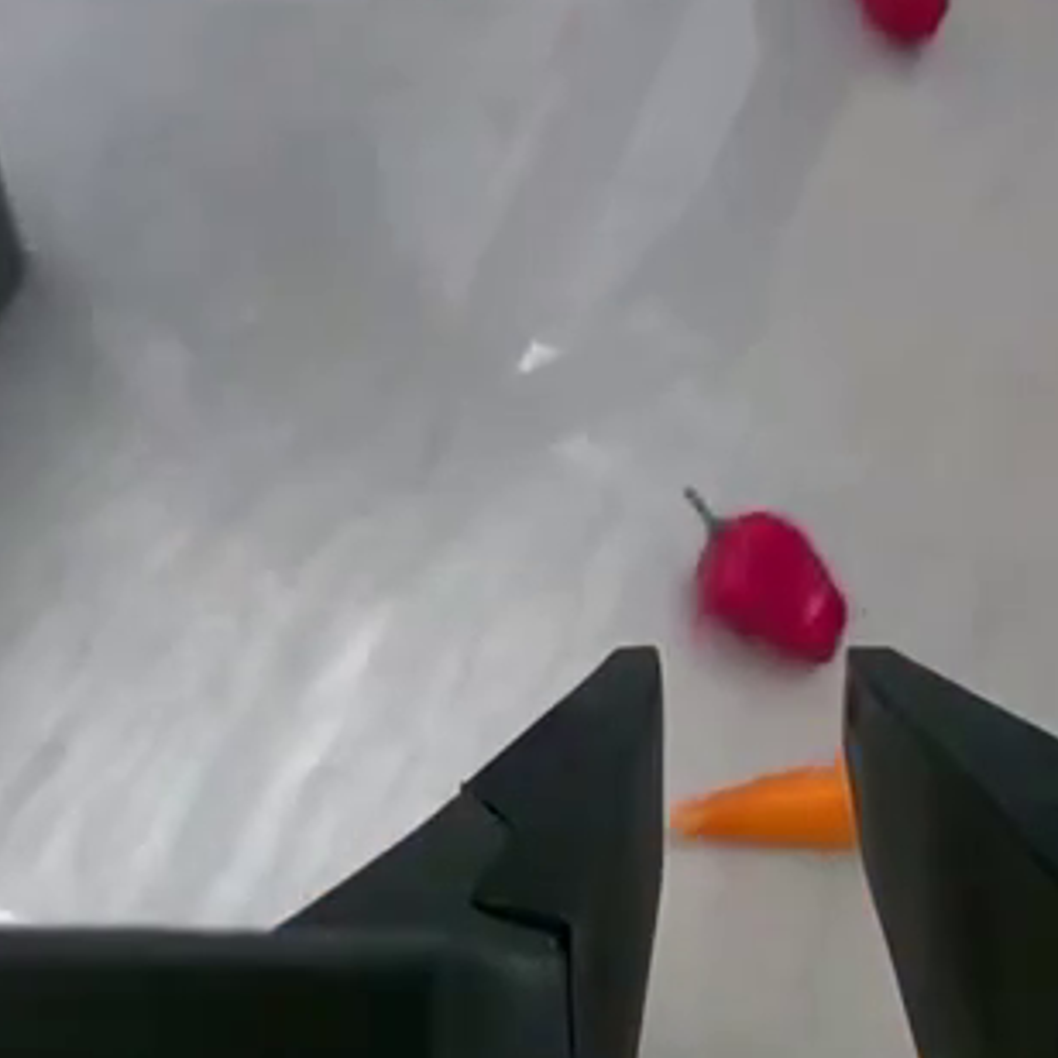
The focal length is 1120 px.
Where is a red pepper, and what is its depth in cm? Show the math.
Position in the image: (767, 592)
Edges: (740, 633), (779, 516)
Size in pixels = √((779 − 740)² + (633 − 516)²) = 123 px
True size ≈ 2.8 cm
Distance = focal length × true size ÷ size in pixels = 1120 × 2.8 ÷ 123 = 25.5 cm
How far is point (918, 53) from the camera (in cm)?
35.9
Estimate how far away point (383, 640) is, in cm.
25.0
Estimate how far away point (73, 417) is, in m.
0.257
